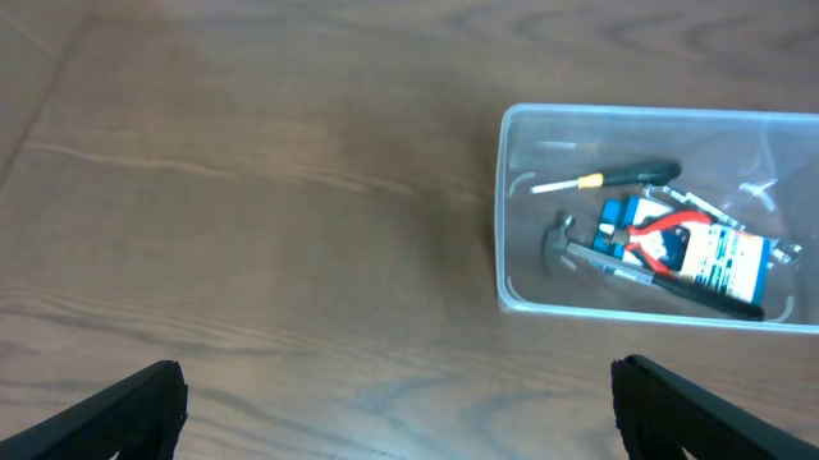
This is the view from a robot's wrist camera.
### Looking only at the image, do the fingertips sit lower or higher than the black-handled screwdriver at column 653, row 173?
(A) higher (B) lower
B

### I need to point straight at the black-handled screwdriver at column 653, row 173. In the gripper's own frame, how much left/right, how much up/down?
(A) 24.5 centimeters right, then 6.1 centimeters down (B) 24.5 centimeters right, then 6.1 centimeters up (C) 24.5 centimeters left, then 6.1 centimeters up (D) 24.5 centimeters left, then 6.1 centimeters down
A

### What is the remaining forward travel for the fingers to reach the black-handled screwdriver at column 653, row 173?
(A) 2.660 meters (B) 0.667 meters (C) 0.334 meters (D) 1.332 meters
C

